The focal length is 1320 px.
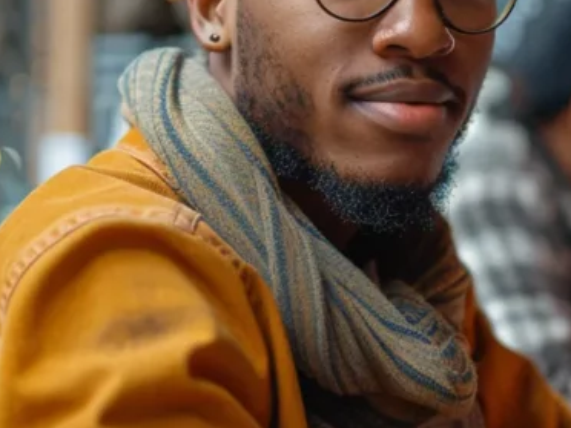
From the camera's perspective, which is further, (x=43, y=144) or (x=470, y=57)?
(x=43, y=144)

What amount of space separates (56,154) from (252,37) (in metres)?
3.11

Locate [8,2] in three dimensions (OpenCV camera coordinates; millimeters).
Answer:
(-845, -654, 4164)

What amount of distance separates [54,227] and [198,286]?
110 mm

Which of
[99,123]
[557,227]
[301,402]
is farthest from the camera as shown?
[99,123]

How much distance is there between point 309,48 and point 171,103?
131mm

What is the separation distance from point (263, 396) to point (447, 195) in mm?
418

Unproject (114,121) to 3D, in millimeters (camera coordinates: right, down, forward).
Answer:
(-509, -279, 4053)

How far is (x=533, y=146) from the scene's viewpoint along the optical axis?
110 inches

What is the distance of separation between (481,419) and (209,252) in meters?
0.50

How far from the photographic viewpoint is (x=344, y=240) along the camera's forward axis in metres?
1.32

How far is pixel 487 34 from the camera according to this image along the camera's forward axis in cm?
123

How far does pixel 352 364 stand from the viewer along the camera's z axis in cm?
109

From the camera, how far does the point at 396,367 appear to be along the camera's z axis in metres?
1.10

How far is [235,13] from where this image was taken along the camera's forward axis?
1.26 metres

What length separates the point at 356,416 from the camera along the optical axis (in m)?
1.18

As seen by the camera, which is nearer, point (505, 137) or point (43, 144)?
point (505, 137)

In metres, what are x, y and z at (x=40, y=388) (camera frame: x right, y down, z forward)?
(-0.16, 0.11, 0.91)

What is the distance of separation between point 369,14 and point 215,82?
15 centimetres

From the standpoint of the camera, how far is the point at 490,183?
2.67 metres

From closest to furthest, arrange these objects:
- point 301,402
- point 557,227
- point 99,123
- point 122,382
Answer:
point 122,382 → point 301,402 → point 557,227 → point 99,123

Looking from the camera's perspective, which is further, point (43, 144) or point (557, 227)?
point (43, 144)

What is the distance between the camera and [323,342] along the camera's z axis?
1072 millimetres
